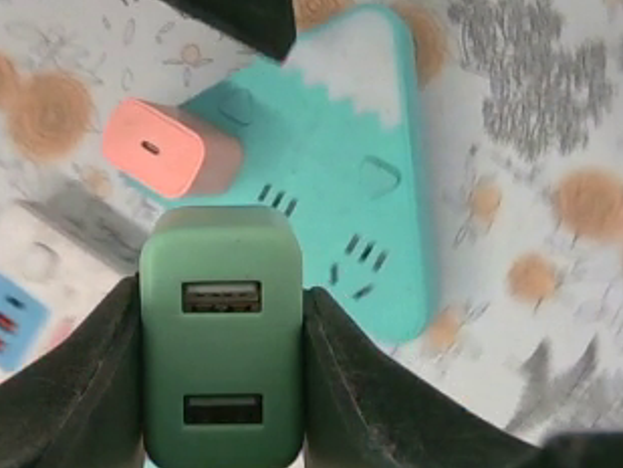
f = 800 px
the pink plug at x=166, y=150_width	3.1 centimetres
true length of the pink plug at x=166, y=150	5.4 centimetres
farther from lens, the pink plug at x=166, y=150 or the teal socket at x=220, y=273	the pink plug
